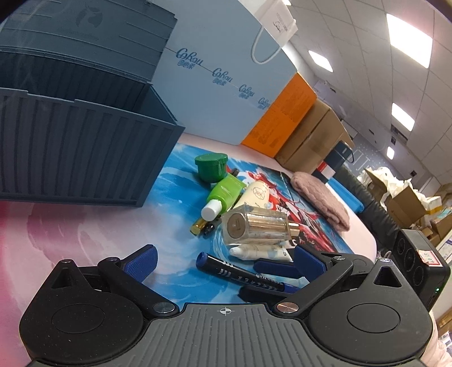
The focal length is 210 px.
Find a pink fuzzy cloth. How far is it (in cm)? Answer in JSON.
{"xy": [322, 200], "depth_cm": 55.4}
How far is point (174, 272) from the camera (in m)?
0.164
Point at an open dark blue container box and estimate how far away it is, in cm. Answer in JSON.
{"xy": [84, 157], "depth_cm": 12.7}
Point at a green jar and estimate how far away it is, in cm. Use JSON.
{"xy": [211, 166], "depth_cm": 28.4}
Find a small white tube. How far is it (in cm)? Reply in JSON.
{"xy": [260, 251], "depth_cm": 23.6}
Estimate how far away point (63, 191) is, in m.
0.133
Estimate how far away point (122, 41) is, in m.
0.162
